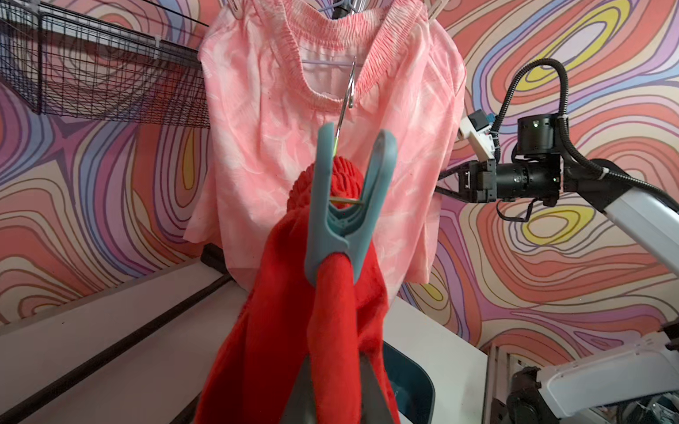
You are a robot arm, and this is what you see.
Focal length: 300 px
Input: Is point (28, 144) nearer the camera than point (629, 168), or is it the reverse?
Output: It looks like point (28, 144) is nearer.
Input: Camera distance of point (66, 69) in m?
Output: I'd estimate 0.423 meters.
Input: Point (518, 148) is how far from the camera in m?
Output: 0.523 meters from the camera.
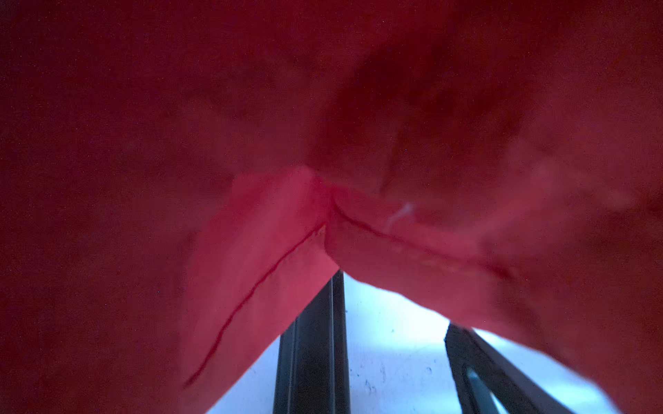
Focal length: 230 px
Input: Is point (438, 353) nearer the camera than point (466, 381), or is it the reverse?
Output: It looks like point (466, 381) is nearer.
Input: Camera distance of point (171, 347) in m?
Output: I'd estimate 0.065 meters.
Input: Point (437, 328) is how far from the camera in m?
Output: 0.154 meters from the camera.
